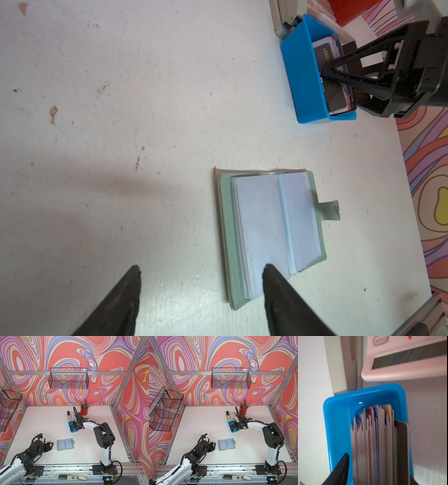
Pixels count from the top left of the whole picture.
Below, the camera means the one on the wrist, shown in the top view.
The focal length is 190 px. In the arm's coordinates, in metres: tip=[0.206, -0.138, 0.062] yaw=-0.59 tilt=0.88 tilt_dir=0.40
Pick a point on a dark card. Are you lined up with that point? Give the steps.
Dark card: at (324, 54)
Spot straight below the gripper: (158, 260)
Error right in the picture ≈ 0.208 m
Error up in the picture ≈ 0.230 m
Picture right, in the arm's axes = (cos(yaw), sin(yaw)) = (cos(-0.59), sin(-0.59)) = (0.831, -0.556)
Picture up, in the arm's axes = (-sin(yaw), cos(yaw)) = (0.556, 0.831)
Move = error right × picture right + error up × picture up = 0.208 × (0.831, -0.556) + 0.230 × (0.556, 0.831) = (0.301, 0.075) m
Goal = tip + move = (0.206, -0.138) + (0.301, 0.075) = (0.507, -0.063) m
Length of the move = √(0.301² + 0.075²) = 0.310 m
Lined up (within 0.02 m)? 0.310 ≥ 0.02, so no
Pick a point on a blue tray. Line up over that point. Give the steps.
Blue tray: at (302, 77)
Spot straight below the gripper: (158, 260)
Error right in the picture ≈ 0.178 m
Error up in the picture ≈ 0.194 m
Picture right, in the arm's axes = (cos(yaw), sin(yaw)) = (cos(-0.59), sin(-0.59)) = (0.831, -0.556)
Picture up, in the arm's axes = (-sin(yaw), cos(yaw)) = (0.556, 0.831)
Move = error right × picture right + error up × picture up = 0.178 × (0.831, -0.556) + 0.194 × (0.556, 0.831) = (0.256, 0.062) m
Goal = tip + move = (0.206, -0.138) + (0.256, 0.062) = (0.462, -0.076) m
Length of the move = √(0.256² + 0.062²) = 0.263 m
Lined up already (within 0.02 m)? 0.263 ≥ 0.02, so no
